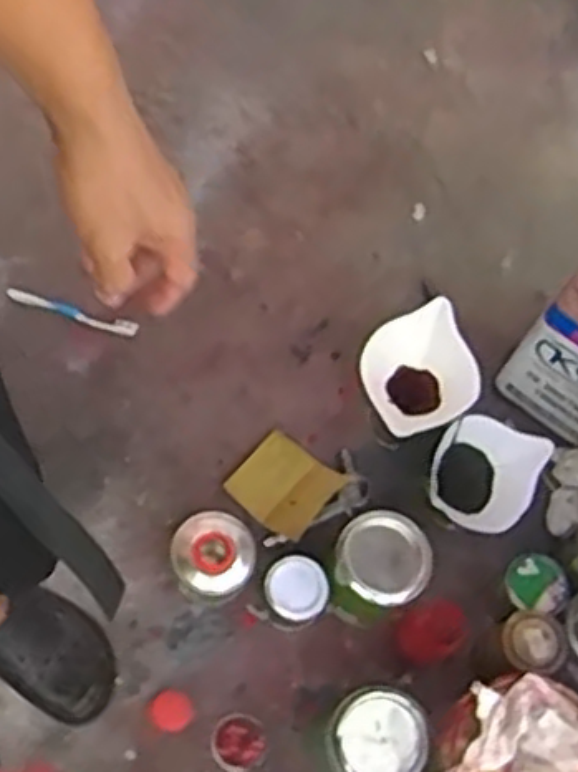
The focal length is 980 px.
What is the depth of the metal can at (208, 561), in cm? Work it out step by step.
Opposite edges: (211, 510), (211, 601)
True size ≈ 11.3 cm
Size in the image = 601 − 510 = 91 px
Distance = focal length × true size ÷ size in the image = 980 × 11.3 ÷ 91 = 121.7 cm
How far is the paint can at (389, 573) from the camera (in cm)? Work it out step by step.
Opposite edges: (371, 509), (371, 621)
True size ≈ 13.4 cm
Size in the image = 621 − 509 = 112 px
Distance = focal length × true size ÷ size in the image = 980 × 13.4 ÷ 112 = 117.2 cm
